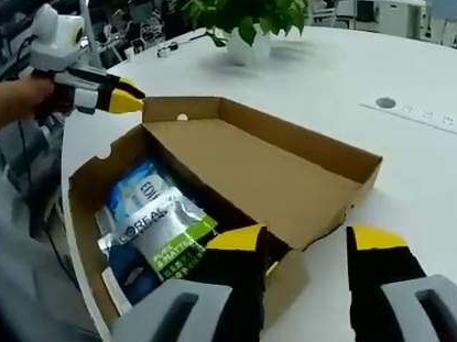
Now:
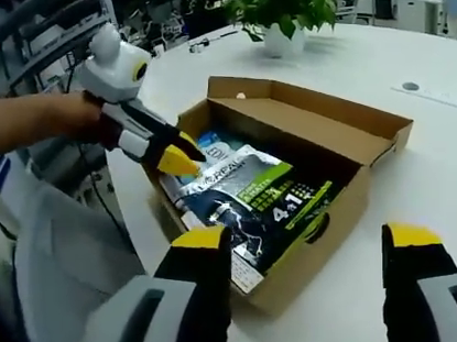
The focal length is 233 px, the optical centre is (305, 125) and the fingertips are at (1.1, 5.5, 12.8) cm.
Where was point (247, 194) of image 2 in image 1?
[160, 259]
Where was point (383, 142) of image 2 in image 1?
[343, 186]
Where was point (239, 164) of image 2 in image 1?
[161, 213]
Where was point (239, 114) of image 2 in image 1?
[167, 152]
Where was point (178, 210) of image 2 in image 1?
[103, 262]
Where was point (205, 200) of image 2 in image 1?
[123, 257]
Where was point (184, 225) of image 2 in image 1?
[103, 282]
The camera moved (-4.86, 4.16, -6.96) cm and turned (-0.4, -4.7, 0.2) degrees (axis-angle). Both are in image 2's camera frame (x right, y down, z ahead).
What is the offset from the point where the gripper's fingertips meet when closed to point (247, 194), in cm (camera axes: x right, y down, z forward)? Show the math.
Same point in image 1: (160, 259)
Lens distortion: too large to triangulate
Depth by eye ≈ 22.5 cm
Right of the camera ≈ -5.9 cm
Down from the camera ≈ 7.0 cm
Offset = (right, down, depth) − fingertips = (-5.9, 7.0, 22.5) − (1.1, 5.5, 12.8) = (-7.0, 1.5, 9.7) cm
If I closed now, would that point be between the fingertips? no
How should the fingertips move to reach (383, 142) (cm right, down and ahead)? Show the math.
Same point in image 1: (343, 186)
Lens distortion: small
Corrected for the turn = (343, 186) rotated by (0.4, 4.7, -0.2) degrees = (363, 185)
Disparity in y = 185 − 142 = 43 px
Pixels from centre = 185 − 125 = 60 px
Depth = (focal length × move down − pixels from centre × move ahead) ÷ disparity = (233 × 4.16 − 60 × (-6.96)) ÷ 43 = (969.28 − (-417.6)) ÷ 43 = 1386.88 ÷ 43 = 32.3 cm
Right of the camera ≈ 11.4 cm
Down from the camera ≈ 2.4 cm
Offset = (right, down, depth) − fingertips = (11.4, 2.4, 32.3) − (1.1, 5.5, 12.8) = (10.3, -3.1, 19.5) cm
If I closed now, would that point be between the fingertips? no
